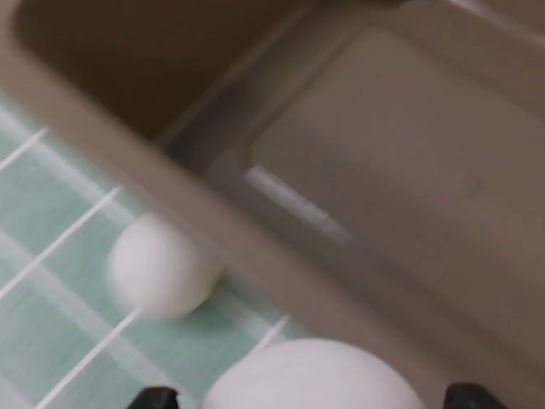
* **depth of the spot at column 170, row 54 (centimetres):** 31.2
* **distant one of the spot at column 240, row 145, the spot at column 467, row 326:** spot at column 240, row 145
* **estimated depth of the spot at column 413, row 312 (centimetres):** 27.8
* **sensor-to-spot at column 351, row 382 distance (centimetres):** 10.8
